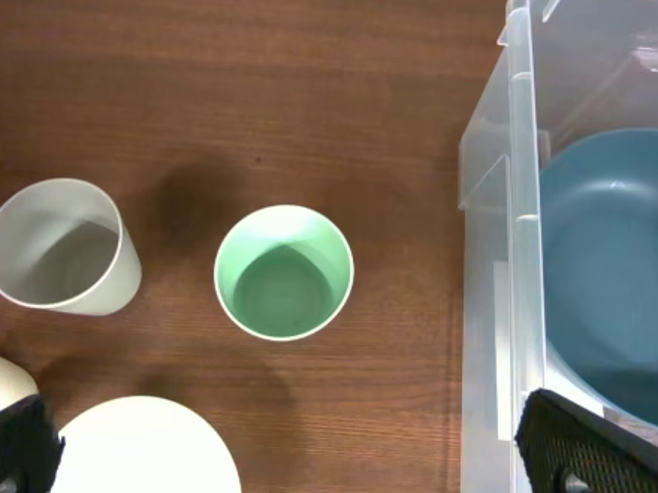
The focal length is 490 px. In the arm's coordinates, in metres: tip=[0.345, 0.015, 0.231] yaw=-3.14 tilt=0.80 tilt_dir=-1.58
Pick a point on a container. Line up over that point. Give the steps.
Container: pixel (630, 54)
Spot straight below the gripper: (286, 422)
Error right in the image ≈ 0.212 m
Error up in the image ≈ 0.219 m
Image right, in the arm's axes = (cos(yaw), sin(yaw)) = (cos(-3.14), sin(-3.14)) = (-1.000, -0.002)
Image up, in the arm's axes = (-sin(yaw), cos(yaw)) = (0.002, -1.000)
Move = error right · image right + error up · image up = 0.212 · (-1.000, -0.002) + 0.219 · (0.002, -1.000) = (-0.212, -0.219) m
Target = tip + move = (0.345, 0.015) + (-0.212, -0.219) = (0.133, -0.204) m
Distance to move = √((-0.212)² + (-0.219)²) = 0.305 m
Lined up to begin with (within 0.02 m)? 0.305 ≥ 0.02, so no
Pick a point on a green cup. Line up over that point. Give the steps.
Green cup: pixel (284, 256)
Spot straight below the gripper: (286, 422)
Error right in the image ≈ -0.003 m
Error up in the image ≈ 0.110 m
Image right, in the arm's axes = (cos(yaw), sin(yaw)) = (cos(-3.14), sin(-3.14)) = (-1.000, -0.002)
Image up, in the arm's axes = (-sin(yaw), cos(yaw)) = (0.002, -1.000)
Move = error right · image right + error up · image up = -0.003 · (-1.000, -0.002) + 0.110 · (0.002, -1.000) = (0.003, -0.110) m
Target = tip + move = (0.345, 0.015) + (0.003, -0.110) = (0.348, -0.095) m
Distance to move = √(0.003² + (-0.110)²) = 0.110 m
Lined up to begin with (within 0.02 m)? 0.110 ≥ 0.02, so no
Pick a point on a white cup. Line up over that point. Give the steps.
White cup: pixel (62, 263)
Spot straight below the gripper: (286, 422)
Error right in the image ≈ -0.159 m
Error up in the image ≈ 0.102 m
Image right, in the arm's axes = (cos(yaw), sin(yaw)) = (cos(-3.14), sin(-3.14)) = (-1.000, -0.002)
Image up, in the arm's axes = (-sin(yaw), cos(yaw)) = (0.002, -1.000)
Move = error right · image right + error up · image up = -0.159 · (-1.000, -0.002) + 0.102 · (0.002, -1.000) = (0.159, -0.102) m
Target = tip + move = (0.345, 0.015) + (0.159, -0.102) = (0.504, -0.087) m
Distance to move = √(0.159² + (-0.102)²) = 0.189 m
Lined up to begin with (within 0.02 m)? 0.189 ≥ 0.02, so no
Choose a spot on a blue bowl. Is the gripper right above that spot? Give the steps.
Blue bowl: pixel (657, 200)
Spot straight below the gripper: (286, 422)
Error right in the image ≈ 0.281 m
Error up in the image ≈ 0.162 m
Image right, in the arm's axes = (cos(yaw), sin(yaw)) = (cos(-3.14), sin(-3.14)) = (-1.000, -0.002)
Image up, in the arm's axes = (-sin(yaw), cos(yaw)) = (0.002, -1.000)
Move = error right · image right + error up · image up = 0.281 · (-1.000, -0.002) + 0.162 · (0.002, -1.000) = (-0.281, -0.163) m
Target = tip + move = (0.345, 0.015) + (-0.281, -0.163) = (0.064, -0.148) m
Distance to move = √((-0.281)² + (-0.163)²) = 0.325 m
Lined up (within 0.02 m)? 0.325 ≥ 0.02, so no
